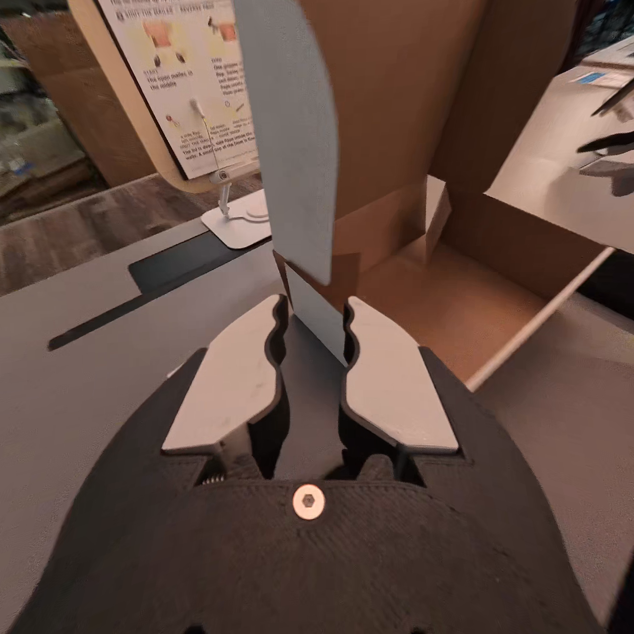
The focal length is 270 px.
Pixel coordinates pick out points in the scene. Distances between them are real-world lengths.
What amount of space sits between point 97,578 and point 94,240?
2346 mm

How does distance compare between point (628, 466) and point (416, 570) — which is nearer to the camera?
point (416, 570)

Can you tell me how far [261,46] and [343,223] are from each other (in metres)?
0.229

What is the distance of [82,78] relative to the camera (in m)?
1.780

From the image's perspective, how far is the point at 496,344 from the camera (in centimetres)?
35.4

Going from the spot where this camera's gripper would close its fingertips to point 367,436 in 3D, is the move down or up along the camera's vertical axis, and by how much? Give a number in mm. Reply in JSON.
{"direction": "down", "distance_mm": 39}

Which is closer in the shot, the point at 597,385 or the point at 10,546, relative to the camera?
the point at 10,546

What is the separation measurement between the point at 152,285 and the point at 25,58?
2.391 m

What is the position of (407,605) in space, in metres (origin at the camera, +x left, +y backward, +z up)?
(-0.013, -0.039, -0.042)

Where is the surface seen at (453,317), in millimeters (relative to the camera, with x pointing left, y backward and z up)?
(-196, -383, 0)

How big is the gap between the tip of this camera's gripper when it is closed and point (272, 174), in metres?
0.155

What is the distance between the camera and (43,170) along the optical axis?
2071mm

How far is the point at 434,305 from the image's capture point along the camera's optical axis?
0.397 meters

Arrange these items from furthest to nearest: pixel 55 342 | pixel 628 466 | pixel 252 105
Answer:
pixel 55 342 > pixel 628 466 > pixel 252 105

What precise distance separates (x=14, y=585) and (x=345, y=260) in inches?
18.09

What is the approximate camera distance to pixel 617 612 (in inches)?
8.11

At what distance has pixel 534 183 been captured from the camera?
604mm

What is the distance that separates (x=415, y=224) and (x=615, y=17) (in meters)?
7.140

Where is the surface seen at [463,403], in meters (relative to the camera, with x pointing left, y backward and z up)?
(-0.040, -0.073, -0.024)

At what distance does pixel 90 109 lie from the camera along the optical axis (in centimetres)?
188.3

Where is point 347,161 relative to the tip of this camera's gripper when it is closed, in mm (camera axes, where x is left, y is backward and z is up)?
(-36, -172, 176)

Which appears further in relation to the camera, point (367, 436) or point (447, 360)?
point (447, 360)

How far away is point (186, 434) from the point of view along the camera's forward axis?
0.215 ft

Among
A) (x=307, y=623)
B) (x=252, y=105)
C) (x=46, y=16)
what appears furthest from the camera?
(x=46, y=16)

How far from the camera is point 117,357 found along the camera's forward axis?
36.7 centimetres

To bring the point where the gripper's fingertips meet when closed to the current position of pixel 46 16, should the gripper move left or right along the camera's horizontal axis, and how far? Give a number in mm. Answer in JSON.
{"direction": "left", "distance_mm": 1583}

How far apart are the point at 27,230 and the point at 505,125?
2823mm
